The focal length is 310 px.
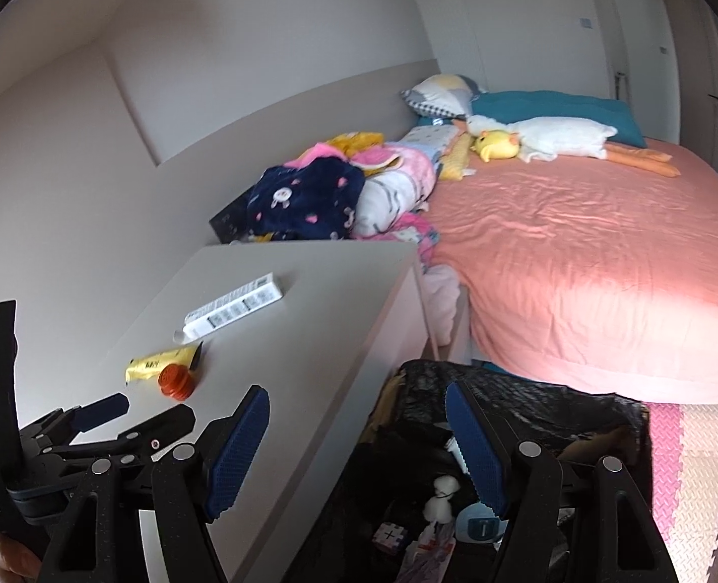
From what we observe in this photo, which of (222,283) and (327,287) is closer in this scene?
(327,287)

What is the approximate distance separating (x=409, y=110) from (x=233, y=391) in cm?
181.2

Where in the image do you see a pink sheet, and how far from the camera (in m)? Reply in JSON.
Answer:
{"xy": [609, 253], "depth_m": 0.626}

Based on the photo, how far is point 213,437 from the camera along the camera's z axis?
8.0cm

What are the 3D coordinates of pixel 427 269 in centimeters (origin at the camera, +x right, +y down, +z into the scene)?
(16.9, -5.5, 75.2)

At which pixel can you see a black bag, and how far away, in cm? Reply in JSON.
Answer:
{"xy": [524, 415], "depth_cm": 29.7}

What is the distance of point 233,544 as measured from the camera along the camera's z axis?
0.552 feet

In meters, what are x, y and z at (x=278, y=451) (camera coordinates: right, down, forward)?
(-0.068, 0.134, 0.229)

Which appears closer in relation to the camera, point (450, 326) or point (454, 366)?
point (454, 366)

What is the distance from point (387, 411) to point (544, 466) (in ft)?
0.992

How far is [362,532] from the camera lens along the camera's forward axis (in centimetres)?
30.2

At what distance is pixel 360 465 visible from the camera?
0.304m

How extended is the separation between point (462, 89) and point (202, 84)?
1.533 m

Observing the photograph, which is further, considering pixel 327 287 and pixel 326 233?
pixel 326 233

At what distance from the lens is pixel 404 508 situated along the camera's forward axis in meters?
0.379

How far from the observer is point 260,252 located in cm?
50.8

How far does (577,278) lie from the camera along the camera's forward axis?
623mm

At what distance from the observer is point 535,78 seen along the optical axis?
1.843 metres

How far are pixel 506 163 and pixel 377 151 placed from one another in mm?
666

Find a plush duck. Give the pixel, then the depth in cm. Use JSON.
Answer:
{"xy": [534, 140], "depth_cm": 111.6}
